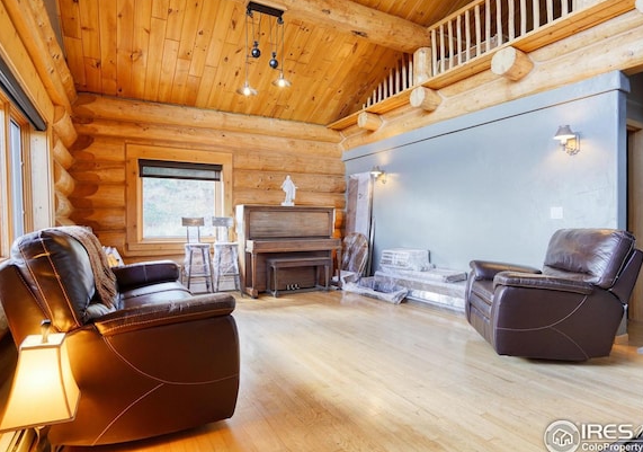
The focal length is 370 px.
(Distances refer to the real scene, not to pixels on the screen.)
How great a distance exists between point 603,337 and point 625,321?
96cm

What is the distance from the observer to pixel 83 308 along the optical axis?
5.31 ft

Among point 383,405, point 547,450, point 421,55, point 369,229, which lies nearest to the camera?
point 547,450

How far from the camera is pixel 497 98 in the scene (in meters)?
4.28

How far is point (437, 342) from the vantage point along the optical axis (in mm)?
3210

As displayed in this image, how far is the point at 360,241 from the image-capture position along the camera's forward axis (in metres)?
6.26

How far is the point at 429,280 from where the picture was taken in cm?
458

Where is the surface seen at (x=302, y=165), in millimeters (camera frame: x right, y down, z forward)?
(-337, -1068, 6609)

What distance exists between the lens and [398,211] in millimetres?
5714

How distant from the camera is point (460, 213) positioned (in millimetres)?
4730

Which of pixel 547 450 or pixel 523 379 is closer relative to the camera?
pixel 547 450

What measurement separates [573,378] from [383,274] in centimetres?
296

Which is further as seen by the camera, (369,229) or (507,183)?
(369,229)

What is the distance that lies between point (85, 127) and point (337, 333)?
432 centimetres

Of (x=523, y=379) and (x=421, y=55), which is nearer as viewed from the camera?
(x=523, y=379)

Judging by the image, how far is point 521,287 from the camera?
2.61 meters

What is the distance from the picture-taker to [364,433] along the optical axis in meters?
1.79

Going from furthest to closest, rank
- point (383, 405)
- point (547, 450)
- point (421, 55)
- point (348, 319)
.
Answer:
point (421, 55) → point (348, 319) → point (383, 405) → point (547, 450)

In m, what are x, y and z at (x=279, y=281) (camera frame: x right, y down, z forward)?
(-0.60, 0.81, 5.39)

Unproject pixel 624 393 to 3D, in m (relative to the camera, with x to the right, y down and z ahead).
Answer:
(1.82, 1.01, 2.20)

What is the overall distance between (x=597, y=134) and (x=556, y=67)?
819mm

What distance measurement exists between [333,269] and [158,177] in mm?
3200

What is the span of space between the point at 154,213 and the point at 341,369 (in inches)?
164
